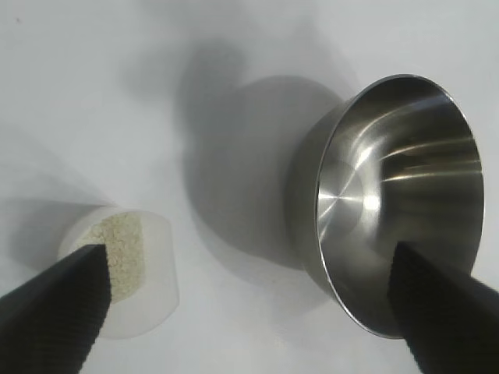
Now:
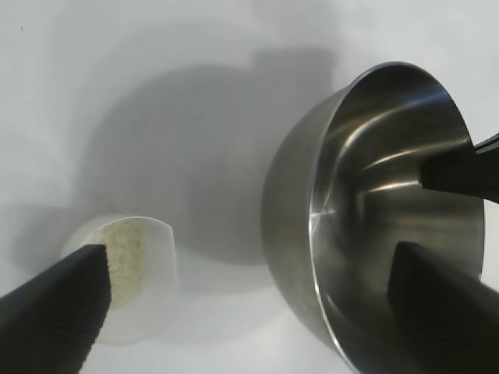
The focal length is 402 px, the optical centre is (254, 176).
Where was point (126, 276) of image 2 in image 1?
[126, 270]
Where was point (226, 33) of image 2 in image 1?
[223, 23]
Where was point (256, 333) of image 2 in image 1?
[257, 325]
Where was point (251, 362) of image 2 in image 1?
[252, 353]
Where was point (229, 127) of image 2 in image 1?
[227, 119]
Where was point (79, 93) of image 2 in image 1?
[75, 86]
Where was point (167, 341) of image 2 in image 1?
[167, 334]
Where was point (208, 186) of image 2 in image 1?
[207, 179]
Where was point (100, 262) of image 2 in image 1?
on the gripper
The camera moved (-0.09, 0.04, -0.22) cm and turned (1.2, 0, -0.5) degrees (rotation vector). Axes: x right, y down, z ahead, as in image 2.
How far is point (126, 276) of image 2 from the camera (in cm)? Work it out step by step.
In image 1: (126, 270)
Lens distortion: small
Without the rotation = (126, 270) rotated by (-1.2, 0, 0.5) degrees = (124, 278)
Shift in x = 124 − 126 = -2 px, too small to triangulate
Depth ≈ 29.2 cm
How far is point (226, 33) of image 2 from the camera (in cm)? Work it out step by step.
In image 1: (223, 23)
Lens distortion: small
Without the rotation = (223, 23) rotated by (-1.2, 0, 0.5) degrees = (225, 32)
Shift in x = 225 − 226 = -1 px, too small to triangulate
Depth ≈ 36.6 cm
